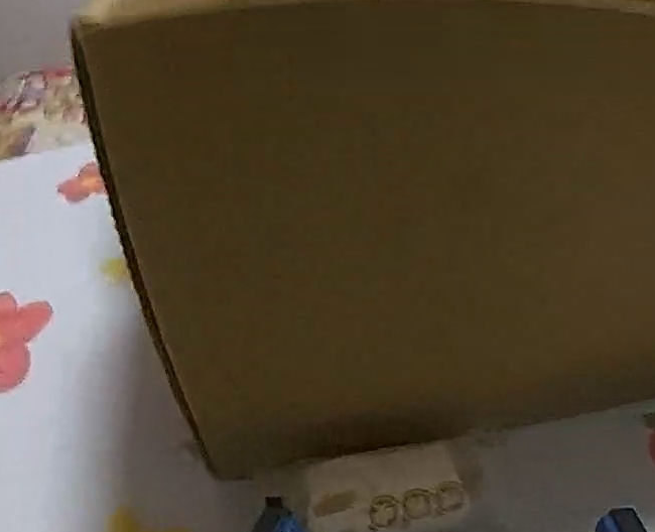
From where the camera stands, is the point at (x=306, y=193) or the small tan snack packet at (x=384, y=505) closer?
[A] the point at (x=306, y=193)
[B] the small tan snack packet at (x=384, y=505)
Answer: A
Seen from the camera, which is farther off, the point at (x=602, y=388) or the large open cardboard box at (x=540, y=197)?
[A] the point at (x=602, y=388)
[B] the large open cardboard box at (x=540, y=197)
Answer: A
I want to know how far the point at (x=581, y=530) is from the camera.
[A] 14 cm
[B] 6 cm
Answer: A
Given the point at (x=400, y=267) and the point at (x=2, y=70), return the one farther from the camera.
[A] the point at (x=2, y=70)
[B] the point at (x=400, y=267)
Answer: A
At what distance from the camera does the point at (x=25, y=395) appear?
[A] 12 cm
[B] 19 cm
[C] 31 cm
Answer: B
